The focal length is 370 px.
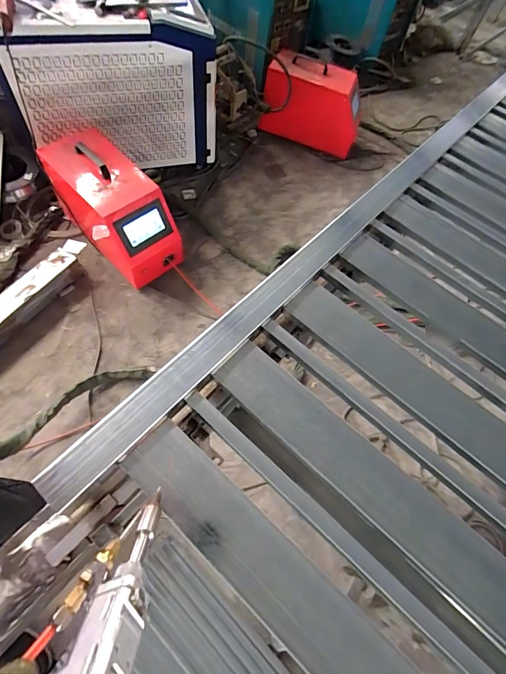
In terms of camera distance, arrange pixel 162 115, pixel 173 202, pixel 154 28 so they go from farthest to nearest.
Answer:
pixel 173 202 > pixel 162 115 > pixel 154 28

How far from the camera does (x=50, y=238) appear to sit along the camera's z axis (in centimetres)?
164.5

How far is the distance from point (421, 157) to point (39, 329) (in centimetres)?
145.2

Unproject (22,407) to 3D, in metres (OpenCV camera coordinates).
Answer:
(-0.805, 0.241, 1.310)

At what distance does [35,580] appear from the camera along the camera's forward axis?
460 millimetres

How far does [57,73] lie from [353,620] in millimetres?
1835

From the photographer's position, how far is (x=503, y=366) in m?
0.594

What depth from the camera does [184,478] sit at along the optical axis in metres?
0.466

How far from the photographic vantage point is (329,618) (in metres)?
0.416

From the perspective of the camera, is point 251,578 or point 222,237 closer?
point 251,578

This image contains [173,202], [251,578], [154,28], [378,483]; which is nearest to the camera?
[251,578]

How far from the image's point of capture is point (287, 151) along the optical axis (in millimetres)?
2157

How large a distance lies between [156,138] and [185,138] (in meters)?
0.141

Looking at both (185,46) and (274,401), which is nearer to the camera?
(274,401)

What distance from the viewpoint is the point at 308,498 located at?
48.2cm

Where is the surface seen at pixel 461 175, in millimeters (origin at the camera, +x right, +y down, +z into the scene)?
(488, -381, 840)

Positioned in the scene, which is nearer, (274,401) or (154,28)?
(274,401)

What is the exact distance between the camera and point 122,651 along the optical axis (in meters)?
0.262

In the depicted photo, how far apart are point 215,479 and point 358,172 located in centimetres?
213.3

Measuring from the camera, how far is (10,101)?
1399 millimetres

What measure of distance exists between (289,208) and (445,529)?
179.3 centimetres

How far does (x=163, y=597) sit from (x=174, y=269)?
1.179m

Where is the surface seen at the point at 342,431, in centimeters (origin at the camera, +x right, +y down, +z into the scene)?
(12.1, 12.7, 51.0)
